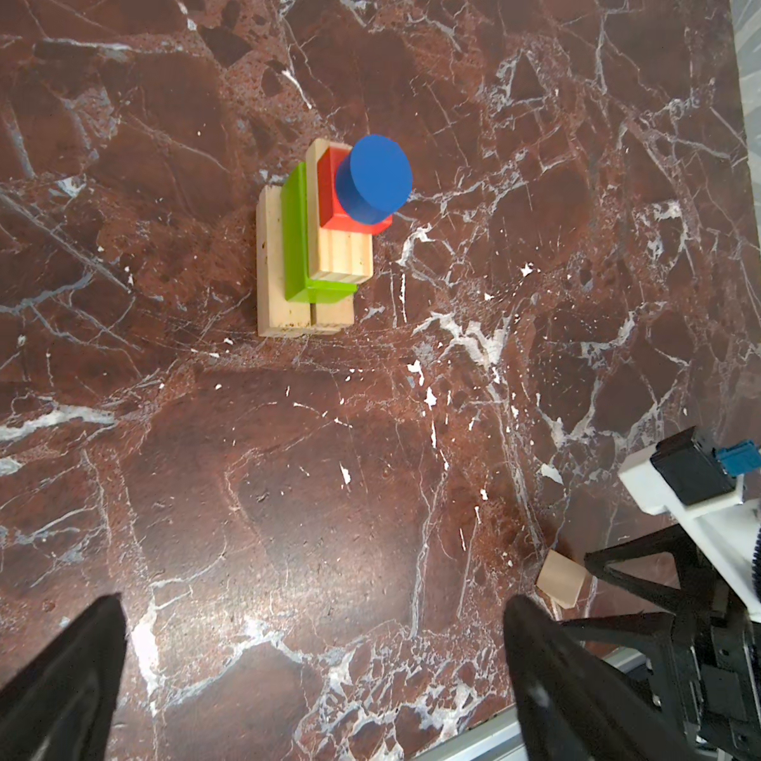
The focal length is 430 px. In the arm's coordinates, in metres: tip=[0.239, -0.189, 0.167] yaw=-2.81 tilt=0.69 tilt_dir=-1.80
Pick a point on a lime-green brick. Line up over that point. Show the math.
Lime-green brick: at (299, 243)
Spot straight below the gripper: (196, 507)
Error right in the picture: about 0.038 m
Error up in the picture: about 0.129 m
Picture right, in the arm's axes = (cos(yaw), sin(yaw)) = (cos(-2.81), sin(-2.81)) = (-0.946, -0.326)
Picture up, in the arm's axes = (-sin(yaw), cos(yaw)) = (0.326, -0.946)
Move = error right * picture right + error up * picture up = 0.038 * (-0.946, -0.326) + 0.129 * (0.326, -0.946) = (0.006, -0.134) m
Goal = tip + move = (0.239, -0.189) + (0.006, -0.134) = (0.245, -0.323) m
Distance to move = sqrt(0.006^2 + (-0.134)^2) = 0.134 m
Lined up to begin with (within 0.02 m)? 0.134 >= 0.02, so no
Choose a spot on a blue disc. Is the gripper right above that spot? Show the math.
Blue disc: at (373, 178)
Spot straight below the gripper: (196, 507)
Error right in the picture: about 0.050 m
Error up in the picture: about 0.137 m
Picture right, in the arm's axes = (cos(yaw), sin(yaw)) = (cos(-2.81), sin(-2.81)) = (-0.946, -0.326)
Picture up, in the arm's axes = (-sin(yaw), cos(yaw)) = (0.326, -0.946)
Move = error right * picture right + error up * picture up = 0.050 * (-0.946, -0.326) + 0.137 * (0.326, -0.946) = (-0.003, -0.146) m
Goal = tip + move = (0.239, -0.189) + (-0.003, -0.146) = (0.236, -0.335) m
Distance to move = sqrt((-0.003)^2 + (-0.146)^2) = 0.146 m
Lined up (within 0.02 m)? 0.146 >= 0.02, so no
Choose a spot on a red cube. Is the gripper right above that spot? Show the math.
Red cube: at (331, 197)
Spot straight below the gripper: (196, 507)
Error right in the picture: about 0.039 m
Error up in the picture: about 0.136 m
Picture right, in the arm's axes = (cos(yaw), sin(yaw)) = (cos(-2.81), sin(-2.81)) = (-0.946, -0.326)
Picture up, in the arm's axes = (-sin(yaw), cos(yaw)) = (0.326, -0.946)
Move = error right * picture right + error up * picture up = 0.039 * (-0.946, -0.326) + 0.136 * (0.326, -0.946) = (0.007, -0.141) m
Goal = tip + move = (0.239, -0.189) + (0.007, -0.141) = (0.246, -0.330) m
Distance to move = sqrt(0.007^2 + (-0.141)^2) = 0.141 m
Lined up (within 0.02 m)? 0.141 >= 0.02, so no
